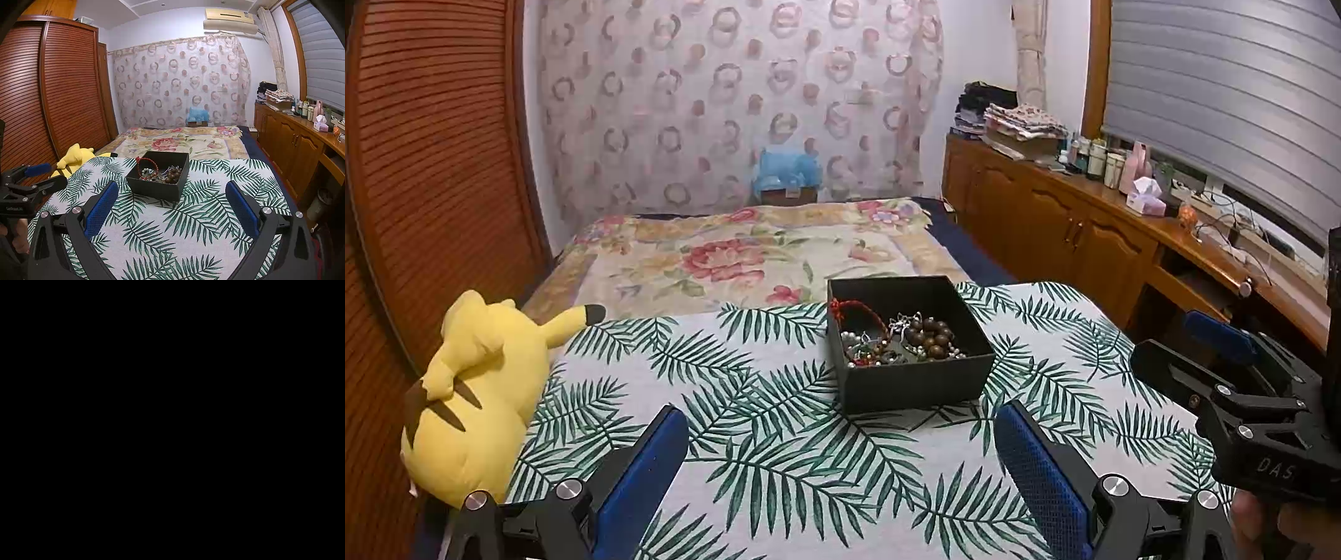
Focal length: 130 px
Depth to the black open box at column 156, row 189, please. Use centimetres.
Around 28.3 cm.
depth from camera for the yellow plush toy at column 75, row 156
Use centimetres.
Around 65.0 cm.
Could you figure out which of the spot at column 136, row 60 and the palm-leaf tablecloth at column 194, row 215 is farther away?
The spot at column 136, row 60.
